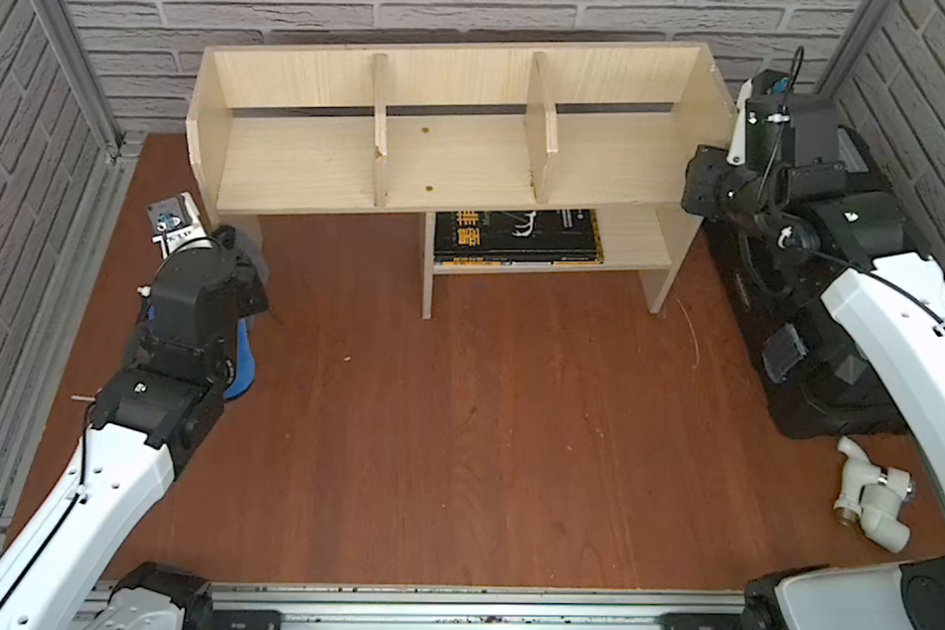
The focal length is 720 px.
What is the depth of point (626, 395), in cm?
94.3
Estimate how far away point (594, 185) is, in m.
0.841
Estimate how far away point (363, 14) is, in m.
1.082
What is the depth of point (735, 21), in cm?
108.8
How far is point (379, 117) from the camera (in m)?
0.757
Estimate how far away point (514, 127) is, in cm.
89.5
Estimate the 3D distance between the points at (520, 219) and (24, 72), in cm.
72.1
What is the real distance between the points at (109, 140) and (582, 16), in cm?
81.9
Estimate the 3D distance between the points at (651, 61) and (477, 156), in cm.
23.1
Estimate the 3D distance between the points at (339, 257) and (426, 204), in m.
0.296
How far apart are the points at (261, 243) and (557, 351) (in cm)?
46.3
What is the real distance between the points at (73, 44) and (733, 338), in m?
1.058
